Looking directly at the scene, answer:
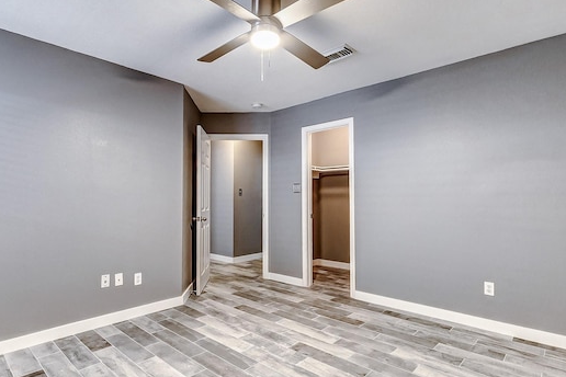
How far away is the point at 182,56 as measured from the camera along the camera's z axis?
9.48 feet

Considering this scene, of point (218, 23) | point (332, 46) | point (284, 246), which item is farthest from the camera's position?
point (284, 246)

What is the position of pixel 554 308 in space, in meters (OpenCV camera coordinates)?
(2.22, 0.99, 2.76)

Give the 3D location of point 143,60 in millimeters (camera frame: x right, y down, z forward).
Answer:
(-1350, -1225, 2954)

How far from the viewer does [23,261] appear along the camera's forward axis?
2404mm

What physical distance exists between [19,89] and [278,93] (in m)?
2.63

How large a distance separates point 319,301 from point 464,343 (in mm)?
1471

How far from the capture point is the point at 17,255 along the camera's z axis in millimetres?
2374

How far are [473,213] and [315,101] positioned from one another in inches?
90.4

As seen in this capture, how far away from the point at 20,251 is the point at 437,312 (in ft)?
12.7

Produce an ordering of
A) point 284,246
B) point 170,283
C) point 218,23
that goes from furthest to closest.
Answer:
point 284,246 → point 170,283 → point 218,23

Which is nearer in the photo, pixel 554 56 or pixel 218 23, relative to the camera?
pixel 218 23

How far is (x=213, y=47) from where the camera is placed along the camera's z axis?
2.75 m

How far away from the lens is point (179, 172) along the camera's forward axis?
352 centimetres

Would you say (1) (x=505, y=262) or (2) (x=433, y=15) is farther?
(1) (x=505, y=262)

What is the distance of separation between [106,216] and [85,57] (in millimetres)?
1498

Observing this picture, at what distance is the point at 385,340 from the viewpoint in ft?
8.94

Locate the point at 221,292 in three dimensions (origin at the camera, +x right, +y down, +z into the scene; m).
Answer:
(-0.81, 1.35, 4.01)

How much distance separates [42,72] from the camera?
256 cm

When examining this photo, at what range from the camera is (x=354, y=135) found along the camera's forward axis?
396 cm

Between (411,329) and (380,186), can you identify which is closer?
(411,329)

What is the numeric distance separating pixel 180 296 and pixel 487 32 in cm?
381

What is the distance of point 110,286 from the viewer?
2.93 meters
